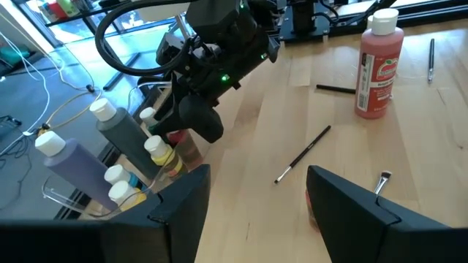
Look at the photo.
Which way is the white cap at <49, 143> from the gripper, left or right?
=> left
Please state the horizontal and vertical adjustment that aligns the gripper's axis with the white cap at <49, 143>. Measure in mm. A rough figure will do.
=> left: 255mm, down: 61mm
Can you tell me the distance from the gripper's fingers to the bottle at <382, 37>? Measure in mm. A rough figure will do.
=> 299mm
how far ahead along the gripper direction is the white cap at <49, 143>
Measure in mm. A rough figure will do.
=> 186mm
